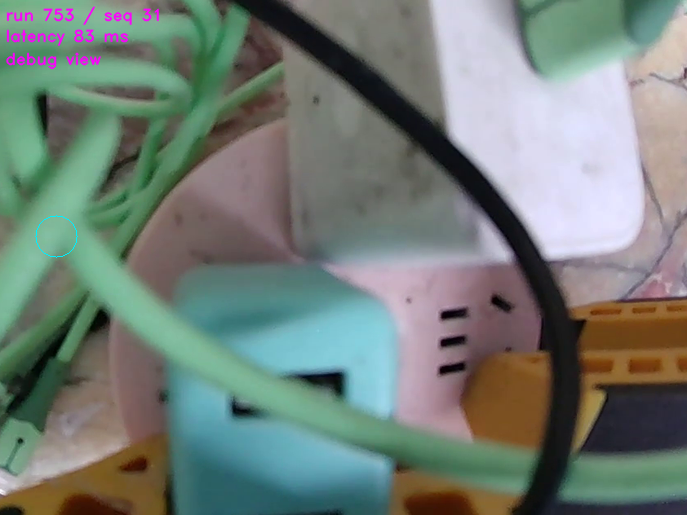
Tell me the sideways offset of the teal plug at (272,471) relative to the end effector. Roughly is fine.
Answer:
right 4 mm
